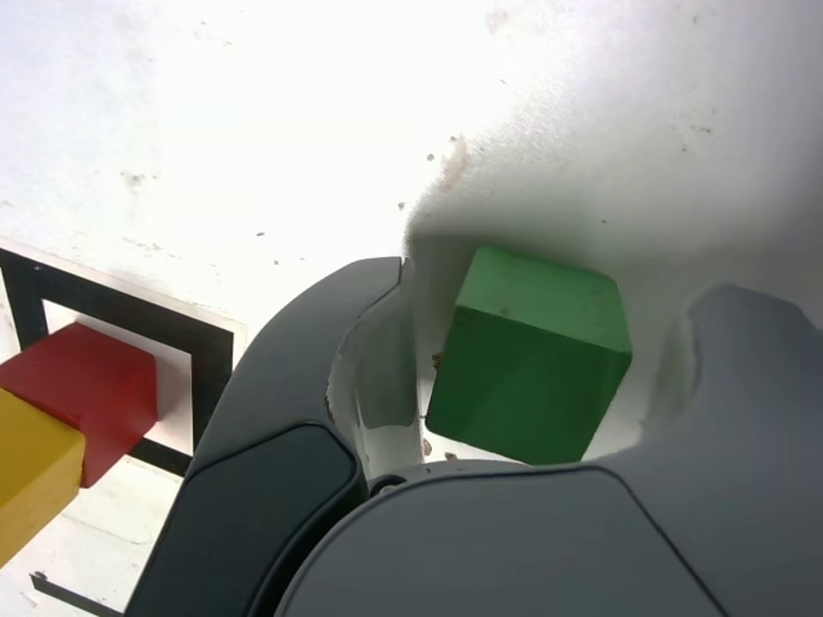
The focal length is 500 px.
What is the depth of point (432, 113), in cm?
13.2
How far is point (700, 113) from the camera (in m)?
0.116
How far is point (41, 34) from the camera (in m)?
0.151
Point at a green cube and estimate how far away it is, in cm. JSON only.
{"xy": [535, 354], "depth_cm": 11.3}
